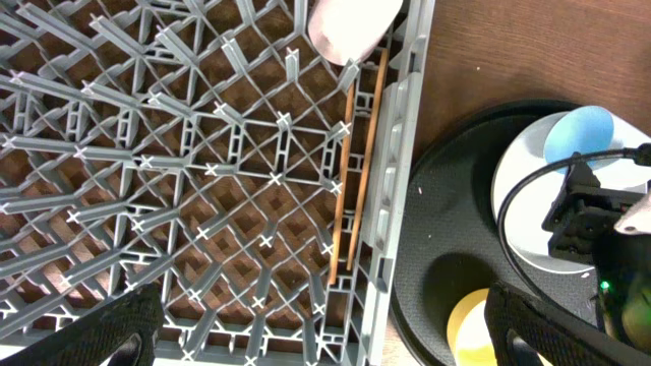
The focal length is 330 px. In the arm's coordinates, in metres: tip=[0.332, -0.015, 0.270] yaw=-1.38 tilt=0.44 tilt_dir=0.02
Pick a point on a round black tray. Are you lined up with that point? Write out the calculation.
Round black tray: pixel (451, 262)
Where the gripper would land: (305, 209)
Gap right in the picture ≈ 0.173 m
Gap up in the picture ≈ -0.064 m
Picture right, in the arm's axes = (cos(yaw), sin(yaw)) = (cos(-1.38), sin(-1.38)) = (0.190, -0.982)
Picture up, in the arm's axes = (-sin(yaw), cos(yaw)) = (0.982, 0.190)
Move = gap right × picture right + gap up × picture up = 0.173 × (0.190, -0.982) + (-0.064) × (0.982, 0.190) = (-0.030, -0.182) m
Goal = tip + move = (0.332, -0.015) + (-0.030, -0.182) = (0.302, -0.197) m
Length of the move = √((-0.030)² + (-0.182)²) = 0.184 m
Lined up (within 0.02 m)? 0.184 ≥ 0.02, so no
